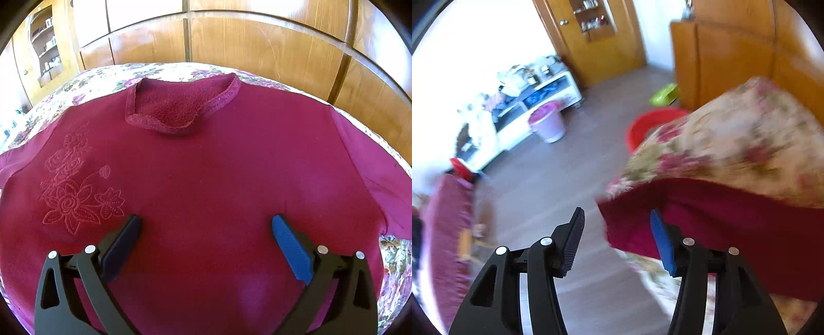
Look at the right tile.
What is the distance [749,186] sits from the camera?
146 mm

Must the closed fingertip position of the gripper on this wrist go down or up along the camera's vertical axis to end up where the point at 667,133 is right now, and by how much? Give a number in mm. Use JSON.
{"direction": "up", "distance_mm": 89}

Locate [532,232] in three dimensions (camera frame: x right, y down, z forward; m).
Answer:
(-0.516, 0.361, 0.810)

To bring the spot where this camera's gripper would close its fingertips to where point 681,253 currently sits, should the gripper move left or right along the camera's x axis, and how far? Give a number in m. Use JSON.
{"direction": "right", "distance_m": 0.033}

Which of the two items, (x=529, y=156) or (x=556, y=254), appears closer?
(x=556, y=254)

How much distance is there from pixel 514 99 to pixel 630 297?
66.87 inches

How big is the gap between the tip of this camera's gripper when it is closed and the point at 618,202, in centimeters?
1.7

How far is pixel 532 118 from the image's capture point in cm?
109.1

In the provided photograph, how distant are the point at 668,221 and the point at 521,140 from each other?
5.543ft

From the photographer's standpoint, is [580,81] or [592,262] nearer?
[592,262]

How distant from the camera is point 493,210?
1.00 m

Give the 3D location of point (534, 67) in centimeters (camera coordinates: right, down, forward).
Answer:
(-76.0, -96.4, 107.1)

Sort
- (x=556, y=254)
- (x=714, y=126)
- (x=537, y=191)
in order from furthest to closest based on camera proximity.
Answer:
(x=537, y=191) > (x=714, y=126) > (x=556, y=254)

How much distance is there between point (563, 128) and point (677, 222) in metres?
1.27

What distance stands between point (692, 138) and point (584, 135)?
1.08 meters

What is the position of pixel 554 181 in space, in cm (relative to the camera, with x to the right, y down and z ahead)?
(-41.9, 6.0, 98.6)

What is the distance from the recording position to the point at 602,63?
4.943 feet

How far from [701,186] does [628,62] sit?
2.00 m

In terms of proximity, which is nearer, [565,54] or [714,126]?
[714,126]

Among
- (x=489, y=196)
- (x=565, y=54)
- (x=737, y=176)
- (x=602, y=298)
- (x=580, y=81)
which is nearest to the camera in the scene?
(x=737, y=176)

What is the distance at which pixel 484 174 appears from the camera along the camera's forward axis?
134.9 centimetres

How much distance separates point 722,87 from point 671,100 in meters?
0.62

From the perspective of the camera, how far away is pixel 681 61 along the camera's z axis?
0.69 meters

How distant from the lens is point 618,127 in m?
1.13

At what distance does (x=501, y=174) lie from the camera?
1.22 m

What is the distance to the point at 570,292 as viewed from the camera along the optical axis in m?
0.58

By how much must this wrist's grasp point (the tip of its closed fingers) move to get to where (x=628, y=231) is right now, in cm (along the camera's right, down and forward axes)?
(1.1, 3.0, 3.9)
